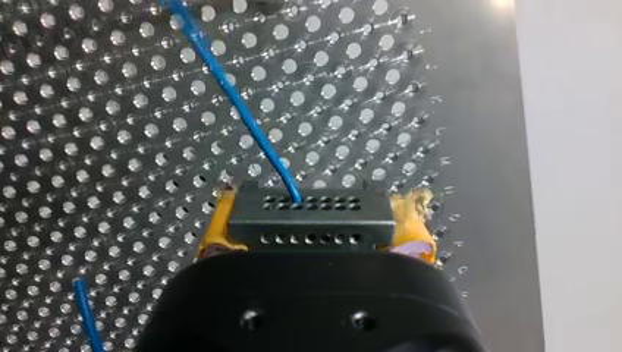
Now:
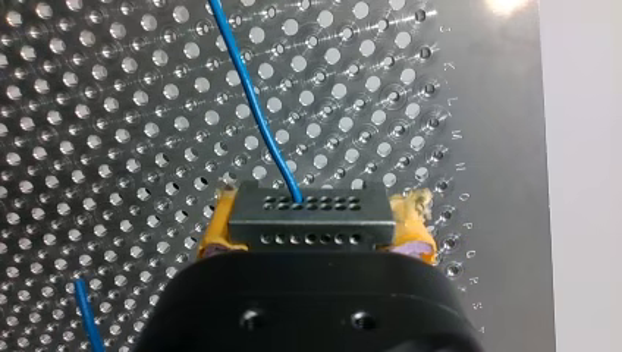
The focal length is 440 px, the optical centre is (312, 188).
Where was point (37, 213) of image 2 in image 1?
[44, 211]
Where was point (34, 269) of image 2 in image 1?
[42, 265]
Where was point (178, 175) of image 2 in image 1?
[177, 173]
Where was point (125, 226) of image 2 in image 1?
[128, 223]
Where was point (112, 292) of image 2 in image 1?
[116, 286]
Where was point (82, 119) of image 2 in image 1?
[85, 122]
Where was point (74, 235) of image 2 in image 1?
[79, 232]
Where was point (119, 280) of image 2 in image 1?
[123, 275]
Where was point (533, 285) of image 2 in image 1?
[518, 273]
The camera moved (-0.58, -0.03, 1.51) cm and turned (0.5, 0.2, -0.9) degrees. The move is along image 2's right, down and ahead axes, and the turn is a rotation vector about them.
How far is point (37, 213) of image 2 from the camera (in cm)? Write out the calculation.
Same point in image 1: (44, 211)
Lens distortion: small
With the camera's turn undone = (44, 211) rotated by (-0.5, -0.2, 0.9) degrees = (41, 211)
Disparity in x = 41 - 37 = 4 px, too small to triangulate
Depth by eye ≈ 30.5 cm
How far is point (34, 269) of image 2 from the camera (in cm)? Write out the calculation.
Same point in image 1: (42, 265)
Lens distortion: small
With the camera's turn undone = (42, 265) rotated by (-0.5, -0.2, 0.9) degrees = (38, 265)
Disparity in x = 38 - 34 = 4 px, too small to triangulate
Depth by eye ≈ 32.1 cm
